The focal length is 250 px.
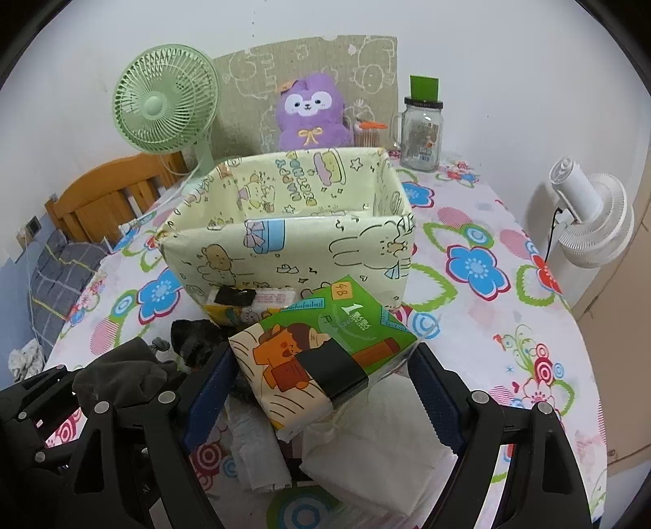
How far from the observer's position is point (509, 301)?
206 millimetres

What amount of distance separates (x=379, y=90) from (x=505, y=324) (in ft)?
1.672

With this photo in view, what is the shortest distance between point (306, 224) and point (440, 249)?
0.610 feet

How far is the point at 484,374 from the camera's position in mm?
162

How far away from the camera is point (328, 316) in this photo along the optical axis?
0.365 ft

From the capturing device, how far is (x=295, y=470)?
128 mm

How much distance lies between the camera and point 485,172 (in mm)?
514

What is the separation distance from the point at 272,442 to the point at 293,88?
55.2cm

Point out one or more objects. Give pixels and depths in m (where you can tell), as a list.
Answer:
- open pale-yellow cartoon fabric box (285, 244): 0.156 m
- green tissue pack (326, 350): 0.099 m
- white fan (590, 216)
- green lid (424, 89): 0.311 m

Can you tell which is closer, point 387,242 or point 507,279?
point 387,242

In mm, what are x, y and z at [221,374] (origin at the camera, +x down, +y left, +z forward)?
(39, 41, 90)

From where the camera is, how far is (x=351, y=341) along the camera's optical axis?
0.333 feet

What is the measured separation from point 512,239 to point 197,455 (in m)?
0.425

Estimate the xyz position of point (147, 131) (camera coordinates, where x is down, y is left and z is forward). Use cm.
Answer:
(-25.3, 30.2, 29.5)

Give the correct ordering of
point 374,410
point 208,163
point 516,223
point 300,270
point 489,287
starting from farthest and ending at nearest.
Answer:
point 208,163 → point 516,223 → point 489,287 → point 300,270 → point 374,410

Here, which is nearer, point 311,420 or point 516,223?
point 311,420

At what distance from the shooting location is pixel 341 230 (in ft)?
0.490

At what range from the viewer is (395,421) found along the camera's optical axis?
0.126 m
